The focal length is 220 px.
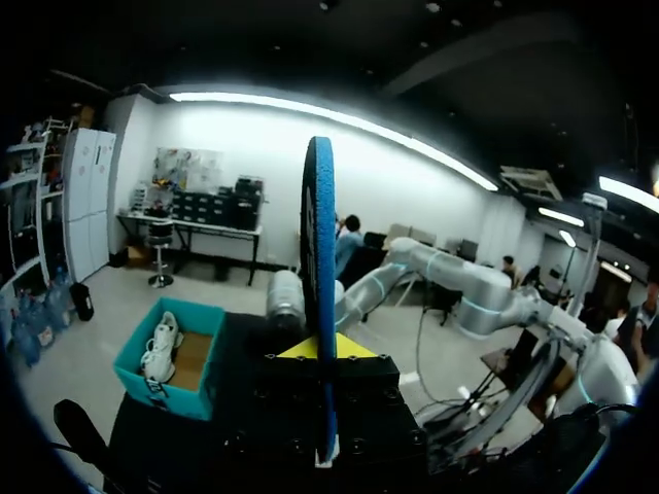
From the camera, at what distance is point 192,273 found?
259.0 centimetres

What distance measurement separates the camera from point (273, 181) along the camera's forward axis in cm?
290.9

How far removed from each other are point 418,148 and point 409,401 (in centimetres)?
329.7

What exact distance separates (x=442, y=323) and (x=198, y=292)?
10.720 feet

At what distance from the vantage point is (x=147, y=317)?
0.54 metres

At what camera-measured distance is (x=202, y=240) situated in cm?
293.5

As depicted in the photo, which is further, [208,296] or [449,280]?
[208,296]

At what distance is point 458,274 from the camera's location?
50.3 cm

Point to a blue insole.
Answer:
(321, 310)

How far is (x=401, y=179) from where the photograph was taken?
10.966ft

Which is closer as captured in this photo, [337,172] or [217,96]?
[217,96]

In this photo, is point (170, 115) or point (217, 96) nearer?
point (217, 96)

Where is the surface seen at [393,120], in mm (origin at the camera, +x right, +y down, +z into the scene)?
(916, -1890, 2616)

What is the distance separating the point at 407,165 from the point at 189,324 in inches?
143.55

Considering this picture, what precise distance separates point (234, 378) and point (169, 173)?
3.25m

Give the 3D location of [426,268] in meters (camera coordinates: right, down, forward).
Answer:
(0.292, 0.047, 0.611)

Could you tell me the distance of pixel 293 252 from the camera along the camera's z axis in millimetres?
3300

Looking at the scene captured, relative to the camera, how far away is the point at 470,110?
230.8 centimetres

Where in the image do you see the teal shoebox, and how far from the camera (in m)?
(201,386), 0.393 m
